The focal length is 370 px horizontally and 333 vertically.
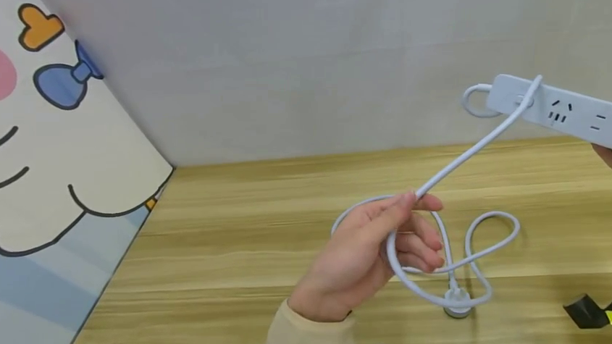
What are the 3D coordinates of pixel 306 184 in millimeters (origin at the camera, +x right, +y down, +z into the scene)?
(3, 26, 711)

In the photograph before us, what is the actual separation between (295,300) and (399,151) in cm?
46.0

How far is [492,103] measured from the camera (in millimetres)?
375

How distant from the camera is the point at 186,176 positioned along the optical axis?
81.2cm

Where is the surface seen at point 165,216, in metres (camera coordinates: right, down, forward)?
(-0.254, 0.087, 0.744)

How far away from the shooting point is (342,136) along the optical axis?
28.54 inches

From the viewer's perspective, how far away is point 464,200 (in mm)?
607

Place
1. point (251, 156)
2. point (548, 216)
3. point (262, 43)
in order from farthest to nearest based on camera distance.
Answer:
point (251, 156) > point (262, 43) > point (548, 216)

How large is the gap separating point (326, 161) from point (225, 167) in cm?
21.6

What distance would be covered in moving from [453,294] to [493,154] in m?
0.315

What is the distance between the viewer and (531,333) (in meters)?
0.430

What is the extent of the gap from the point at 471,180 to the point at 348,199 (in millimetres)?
223

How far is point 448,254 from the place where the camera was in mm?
527

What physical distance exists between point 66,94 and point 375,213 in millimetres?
542

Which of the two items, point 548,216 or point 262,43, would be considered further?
point 262,43

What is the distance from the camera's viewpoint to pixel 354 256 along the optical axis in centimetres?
31.3

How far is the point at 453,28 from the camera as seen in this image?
1.801ft

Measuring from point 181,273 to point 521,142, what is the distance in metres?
0.642

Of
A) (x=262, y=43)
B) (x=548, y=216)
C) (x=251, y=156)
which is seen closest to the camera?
(x=548, y=216)

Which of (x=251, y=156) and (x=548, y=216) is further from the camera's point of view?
(x=251, y=156)

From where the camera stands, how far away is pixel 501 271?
1.603 ft

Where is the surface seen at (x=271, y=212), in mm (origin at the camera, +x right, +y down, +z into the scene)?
(-58, 78, 688)
